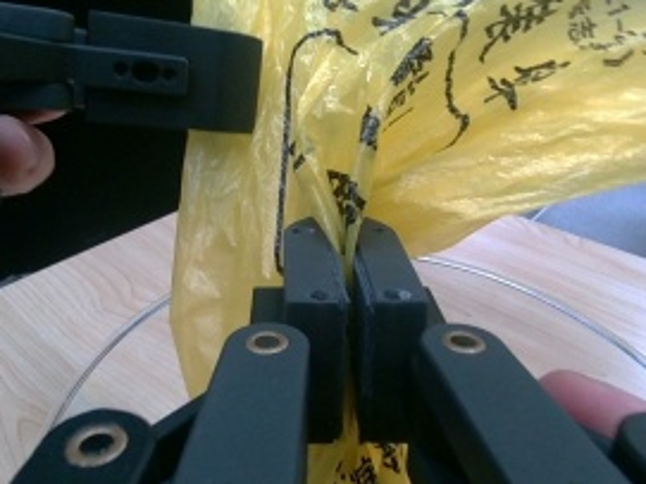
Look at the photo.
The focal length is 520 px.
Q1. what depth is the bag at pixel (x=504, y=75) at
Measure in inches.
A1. 4.2 inches

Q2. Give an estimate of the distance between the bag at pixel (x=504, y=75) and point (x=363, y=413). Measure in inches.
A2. 2.8 inches

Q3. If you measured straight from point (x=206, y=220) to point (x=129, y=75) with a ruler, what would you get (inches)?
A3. 1.6 inches

